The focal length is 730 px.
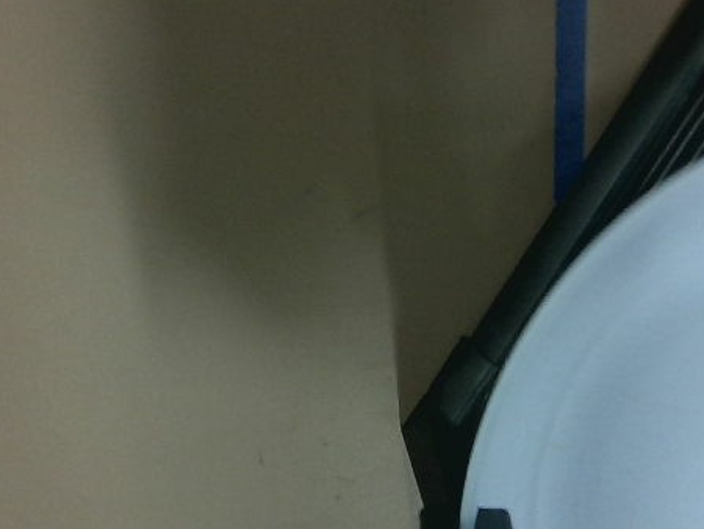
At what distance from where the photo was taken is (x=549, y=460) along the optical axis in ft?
0.580

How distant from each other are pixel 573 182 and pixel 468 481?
107mm

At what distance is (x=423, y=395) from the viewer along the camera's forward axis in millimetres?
246

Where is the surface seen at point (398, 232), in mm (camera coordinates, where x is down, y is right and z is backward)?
(-10, 15, -232)

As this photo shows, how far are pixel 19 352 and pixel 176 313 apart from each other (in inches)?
1.92

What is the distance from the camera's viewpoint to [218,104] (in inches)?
8.60

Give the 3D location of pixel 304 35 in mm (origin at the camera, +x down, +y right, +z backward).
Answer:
(-67, -14, -216)

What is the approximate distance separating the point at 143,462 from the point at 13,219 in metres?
0.087

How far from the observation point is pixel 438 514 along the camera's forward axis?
0.152m

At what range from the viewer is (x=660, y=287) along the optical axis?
6.88 inches

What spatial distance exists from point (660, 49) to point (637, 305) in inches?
3.57

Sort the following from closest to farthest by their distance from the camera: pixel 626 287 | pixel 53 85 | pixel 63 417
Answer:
pixel 626 287
pixel 53 85
pixel 63 417

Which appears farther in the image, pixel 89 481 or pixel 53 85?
pixel 89 481

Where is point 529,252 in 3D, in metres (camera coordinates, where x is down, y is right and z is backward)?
(-0.004, 0.057, -0.231)

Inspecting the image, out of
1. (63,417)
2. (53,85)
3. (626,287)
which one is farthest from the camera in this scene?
(63,417)

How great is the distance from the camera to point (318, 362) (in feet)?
0.789

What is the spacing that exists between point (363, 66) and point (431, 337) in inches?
3.52

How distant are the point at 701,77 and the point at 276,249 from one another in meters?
0.139

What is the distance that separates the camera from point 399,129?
0.224 meters

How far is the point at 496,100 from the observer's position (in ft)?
0.737

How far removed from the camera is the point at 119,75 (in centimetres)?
21.5

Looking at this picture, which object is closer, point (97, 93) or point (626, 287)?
point (626, 287)

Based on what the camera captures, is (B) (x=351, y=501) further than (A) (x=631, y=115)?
Yes
